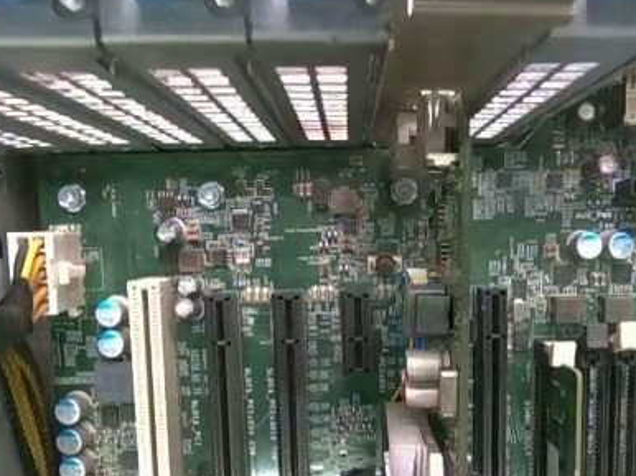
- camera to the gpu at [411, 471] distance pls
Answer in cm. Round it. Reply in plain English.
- It's roughly 12 cm from the lens.
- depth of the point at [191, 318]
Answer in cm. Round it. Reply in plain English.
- That's 20 cm.
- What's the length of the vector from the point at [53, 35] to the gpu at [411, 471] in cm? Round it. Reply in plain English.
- Close to 9 cm.
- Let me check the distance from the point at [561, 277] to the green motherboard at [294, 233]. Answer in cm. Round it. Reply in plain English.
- ~8 cm
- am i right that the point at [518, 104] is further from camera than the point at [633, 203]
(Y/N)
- N.
